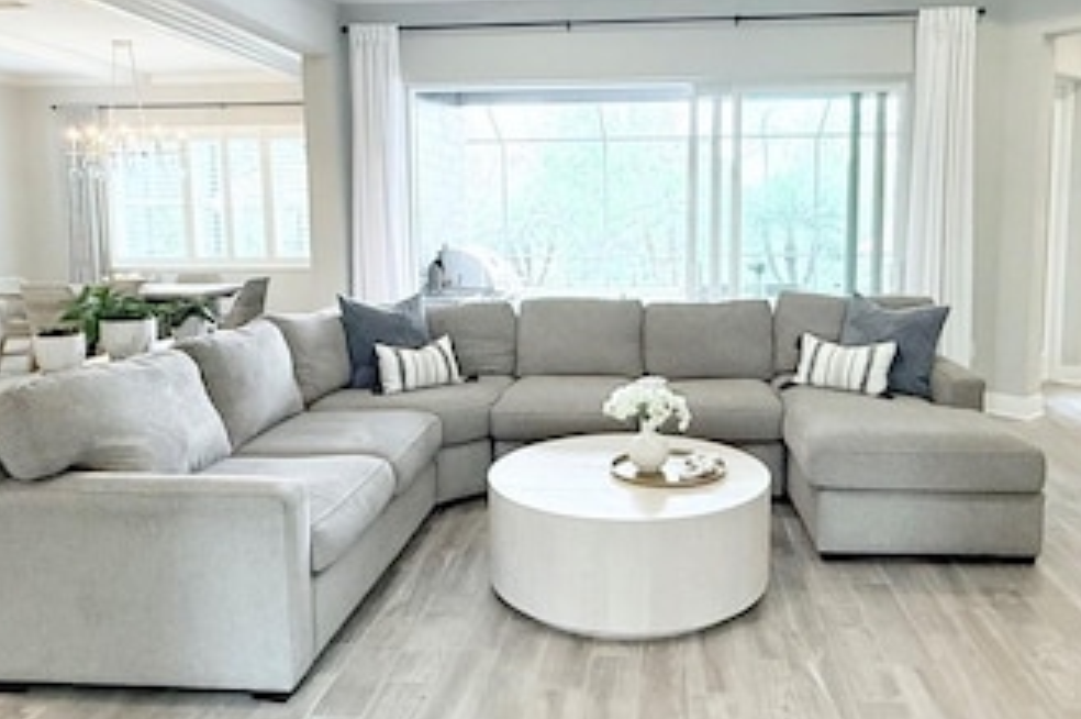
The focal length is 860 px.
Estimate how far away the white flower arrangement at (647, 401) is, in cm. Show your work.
Edges: (602, 407), (692, 413)
Actual size ≈ 32.2 cm
Size in the image = √((692 − 602)² + (413 − 407)²) = 90 px
Depth = focal length × actual size ÷ size in the image = 860 × 32.2 ÷ 90 = 307.7 cm
